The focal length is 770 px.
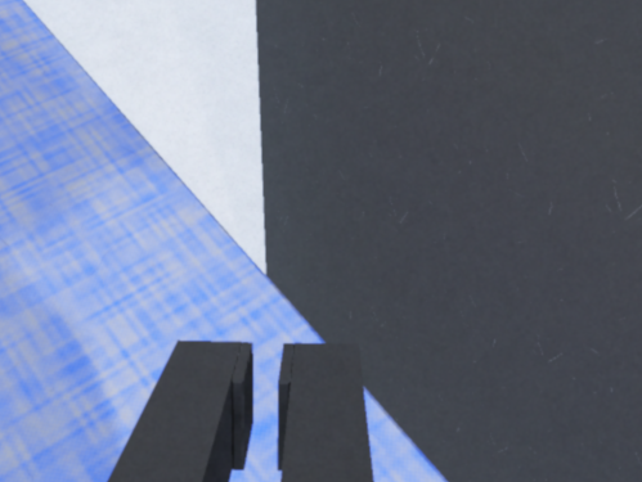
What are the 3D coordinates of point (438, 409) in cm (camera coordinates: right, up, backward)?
(13.2, -19.0, -85.9)

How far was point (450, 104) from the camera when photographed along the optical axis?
0.584m

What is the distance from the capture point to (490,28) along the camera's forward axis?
0.513 meters

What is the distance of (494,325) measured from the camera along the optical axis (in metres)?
0.682

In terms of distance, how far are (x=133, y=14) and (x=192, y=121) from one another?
0.386 m

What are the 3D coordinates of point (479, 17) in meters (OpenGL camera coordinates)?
(0.106, 0.150, -0.516)

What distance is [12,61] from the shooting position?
1.498 ft

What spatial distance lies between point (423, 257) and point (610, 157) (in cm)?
26.8

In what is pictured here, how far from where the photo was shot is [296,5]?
2.289ft

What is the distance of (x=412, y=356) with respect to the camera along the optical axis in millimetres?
849

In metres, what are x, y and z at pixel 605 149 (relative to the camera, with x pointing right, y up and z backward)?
(0.178, 0.057, -0.481)

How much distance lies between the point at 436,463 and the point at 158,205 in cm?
65.7

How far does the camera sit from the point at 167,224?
0.384m

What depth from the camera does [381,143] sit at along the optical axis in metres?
0.691

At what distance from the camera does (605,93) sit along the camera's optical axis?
0.460 meters
